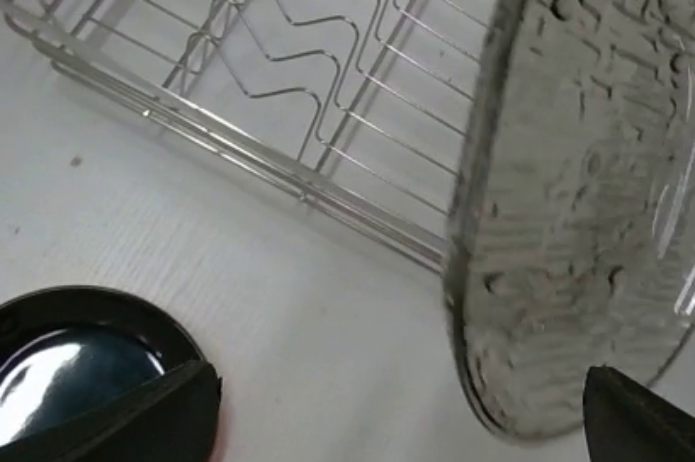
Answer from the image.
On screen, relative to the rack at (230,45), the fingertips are lower.
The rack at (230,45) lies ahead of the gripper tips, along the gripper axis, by 0.349 m.
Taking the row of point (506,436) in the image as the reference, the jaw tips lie above it.
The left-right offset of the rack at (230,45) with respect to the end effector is 0.129 m left.
